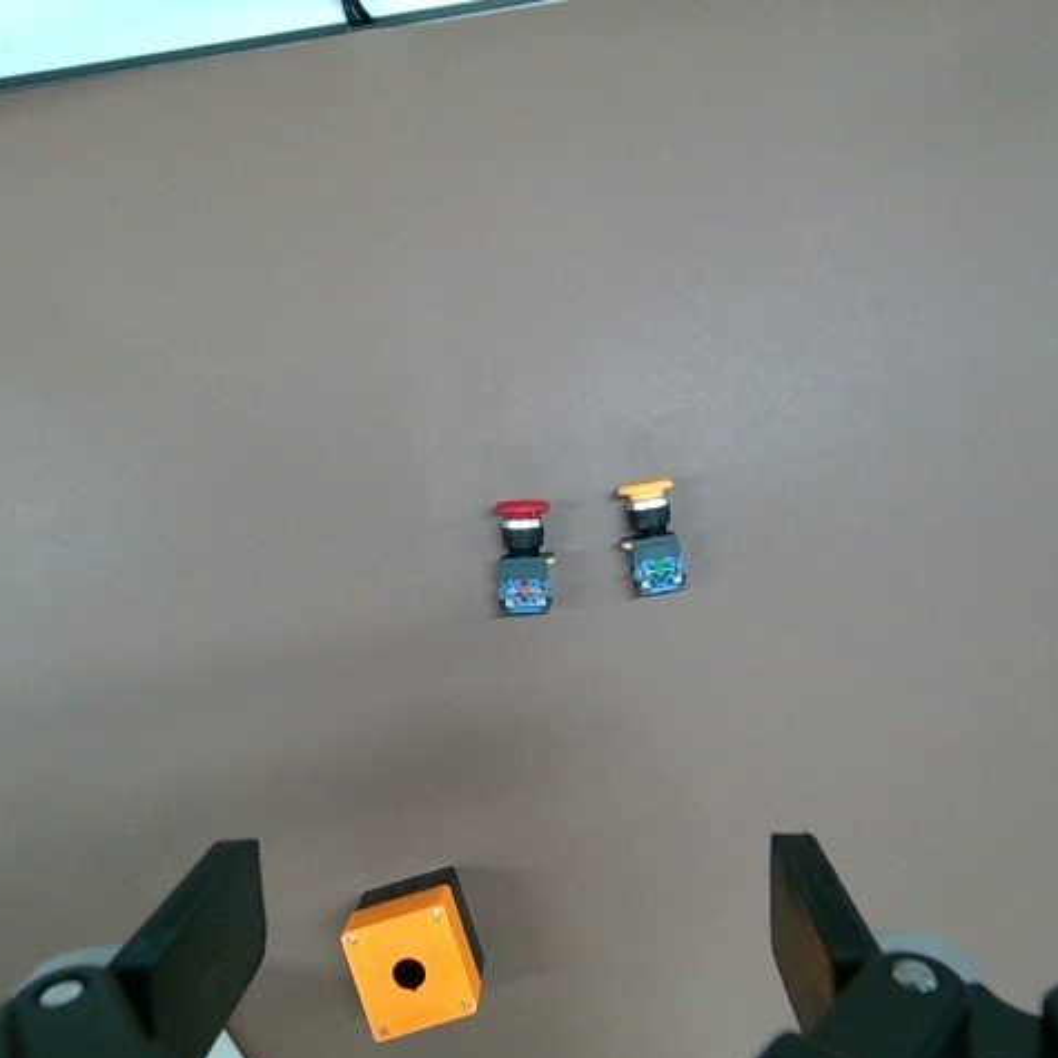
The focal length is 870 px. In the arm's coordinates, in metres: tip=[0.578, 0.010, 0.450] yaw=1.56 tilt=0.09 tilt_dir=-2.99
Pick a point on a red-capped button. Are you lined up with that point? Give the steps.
Red-capped button: at (515, 511)
Going straight down, the gripper lands at: (562, 605)
Offset right in the image ≈ -0.030 m
Offset up in the image ≈ 0.068 m
Image right, in the arm's axes = (cos(yaw), sin(yaw)) = (cos(1.56), sin(1.56)) = (0.011, 1.000)
Image up, in the arm's axes = (-sin(yaw), cos(yaw)) = (-1.000, 0.011)
Move = offset right * image right + offset up * image up = -0.030 * (0.011, 1.000) + 0.068 * (-1.000, 0.011) = (-0.068, -0.029) m
Goal = tip + move = (0.578, 0.010) + (-0.068, -0.029) = (0.510, -0.019) m
Distance to move = sqrt((-0.068)^2 + (-0.029)^2) = 0.074 m
Lined up (within 0.02 m)? 0.074 >= 0.02, so no
